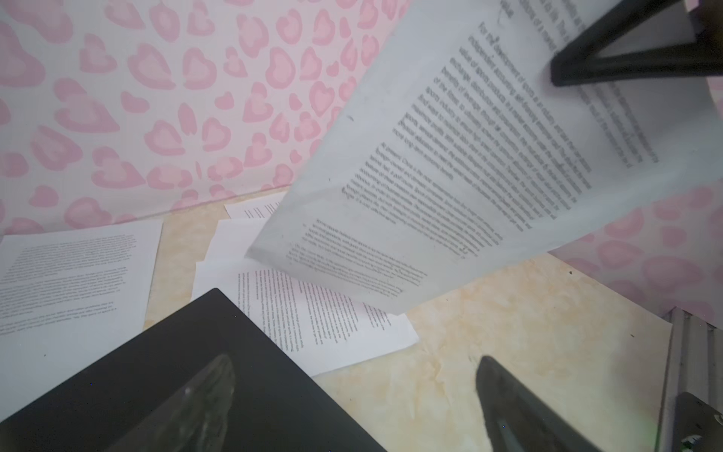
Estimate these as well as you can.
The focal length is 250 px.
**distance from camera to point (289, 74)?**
Around 0.562 meters

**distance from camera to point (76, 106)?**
Around 0.390 meters

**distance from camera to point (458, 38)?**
Around 0.123 meters

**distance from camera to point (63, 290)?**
Around 0.345 meters

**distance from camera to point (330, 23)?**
Around 0.566 meters

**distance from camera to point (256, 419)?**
Around 0.260 meters

